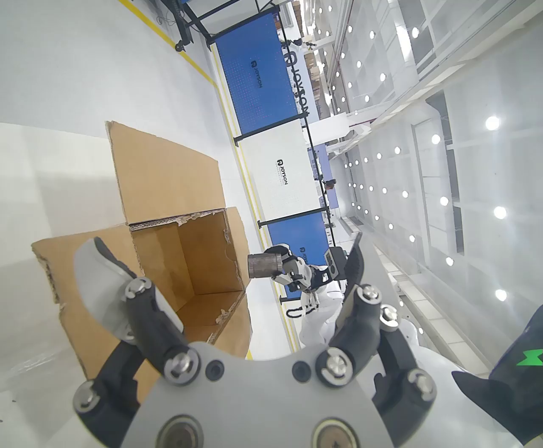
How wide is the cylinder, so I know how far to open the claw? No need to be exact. It's about 5 centimetres across.
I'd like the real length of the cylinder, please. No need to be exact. around 7 centimetres
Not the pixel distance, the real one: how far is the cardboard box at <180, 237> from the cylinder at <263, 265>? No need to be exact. ~28 centimetres
